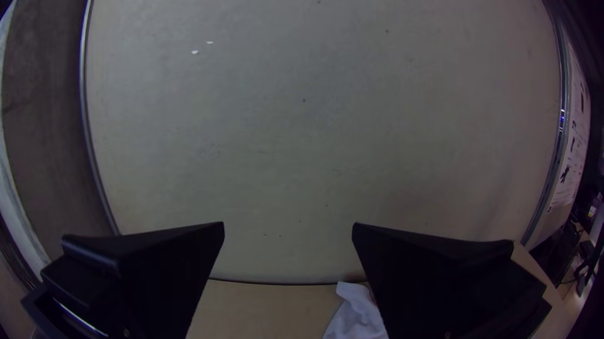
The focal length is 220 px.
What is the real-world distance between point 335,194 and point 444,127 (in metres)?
0.264

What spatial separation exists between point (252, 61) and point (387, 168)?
300 millimetres

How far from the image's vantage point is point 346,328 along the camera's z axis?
0.344 meters

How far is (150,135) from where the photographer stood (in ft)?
1.143

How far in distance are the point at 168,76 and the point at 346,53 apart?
30.4 cm

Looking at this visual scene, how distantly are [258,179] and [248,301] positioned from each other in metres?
0.274

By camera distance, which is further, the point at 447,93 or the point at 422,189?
the point at 422,189

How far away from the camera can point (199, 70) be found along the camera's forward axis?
310 millimetres

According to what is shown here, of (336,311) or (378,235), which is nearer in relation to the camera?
(378,235)

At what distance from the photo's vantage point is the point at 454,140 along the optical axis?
1.156 ft

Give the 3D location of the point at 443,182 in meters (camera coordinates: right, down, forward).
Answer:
(0.335, 0.022, 0.385)

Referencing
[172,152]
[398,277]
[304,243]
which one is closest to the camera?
[398,277]

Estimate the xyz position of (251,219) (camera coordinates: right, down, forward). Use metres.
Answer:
(-0.072, 0.092, 0.413)

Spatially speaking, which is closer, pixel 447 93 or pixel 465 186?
pixel 447 93

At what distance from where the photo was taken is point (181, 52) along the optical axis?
29.5 cm

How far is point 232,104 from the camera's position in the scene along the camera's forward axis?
1.095ft

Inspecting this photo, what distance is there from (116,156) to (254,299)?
1.431ft

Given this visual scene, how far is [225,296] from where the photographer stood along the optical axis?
0.413 metres

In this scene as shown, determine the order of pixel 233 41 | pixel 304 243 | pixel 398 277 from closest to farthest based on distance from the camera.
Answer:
pixel 398 277 < pixel 233 41 < pixel 304 243

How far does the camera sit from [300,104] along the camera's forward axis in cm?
33.6

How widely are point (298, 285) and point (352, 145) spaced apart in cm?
35.4

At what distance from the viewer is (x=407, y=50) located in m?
0.296

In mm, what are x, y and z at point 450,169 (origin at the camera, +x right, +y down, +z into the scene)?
(350, -6, 374)
